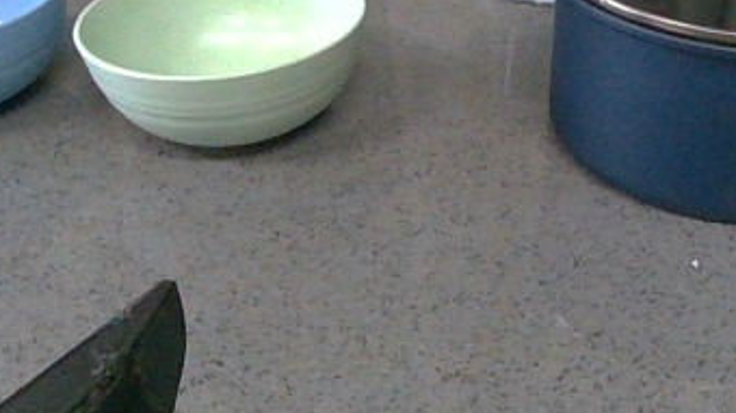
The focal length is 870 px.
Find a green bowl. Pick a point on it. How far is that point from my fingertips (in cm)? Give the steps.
Where the fingertips would meet: at (520, 305), depth ≈ 10.0 cm
Green bowl: at (228, 48), depth ≈ 47.2 cm
Ahead = object depth − fingertip depth = 47.2 − 10.0 = 37.2 cm
Right of the fingertips ≈ -13.1 cm
Down from the fingertips ≈ -5.7 cm
Distance = √(ahead² + right² + down²) = √(37.2² + (-13.1)² + (-5.7)²) = 39.8 cm
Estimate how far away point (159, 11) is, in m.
0.45
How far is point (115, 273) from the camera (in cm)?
33.8
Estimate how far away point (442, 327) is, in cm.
31.2
